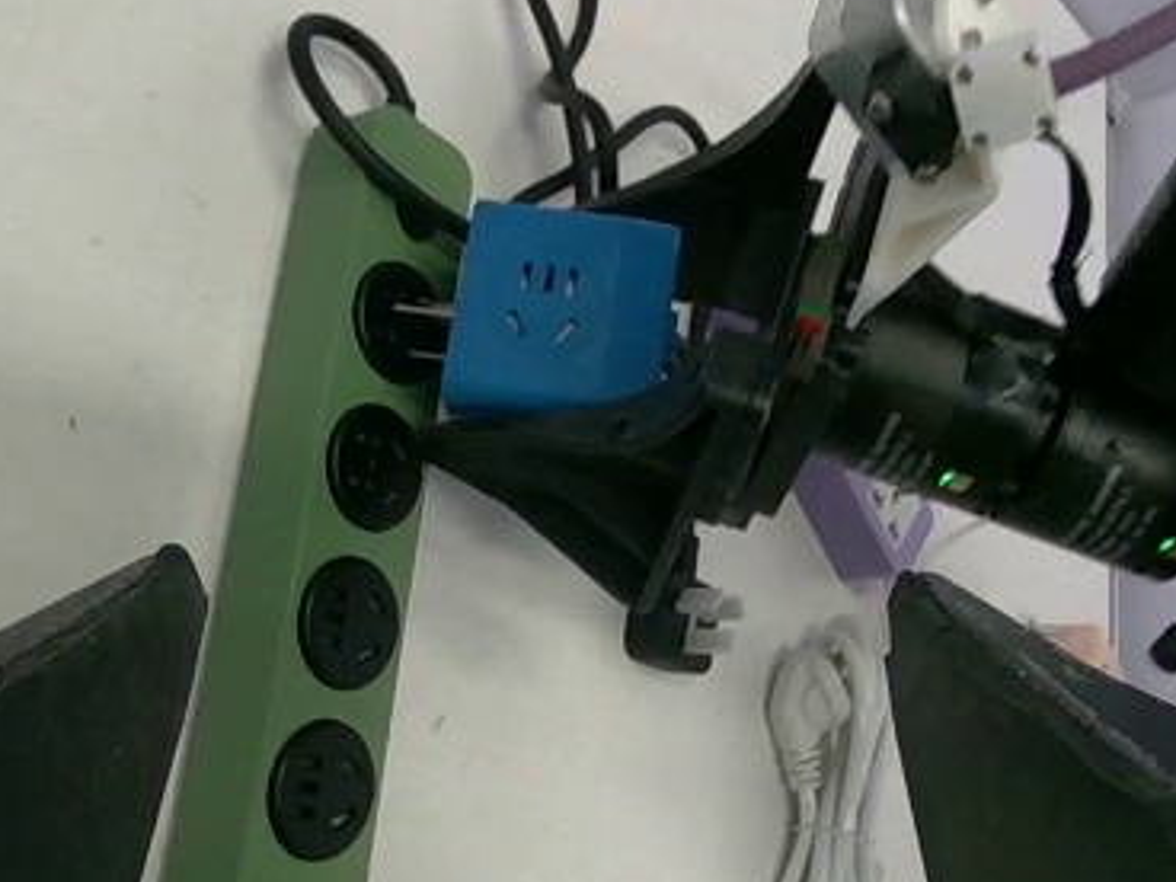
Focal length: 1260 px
* **the blue plug near (564, 314) aperture needed (inches):** 2.3
* **the blue plug near (564, 314) depth from viewpoint (inches):** 13.3
* **the green power strip near (263, 880) range from camera (inches):** 12.5
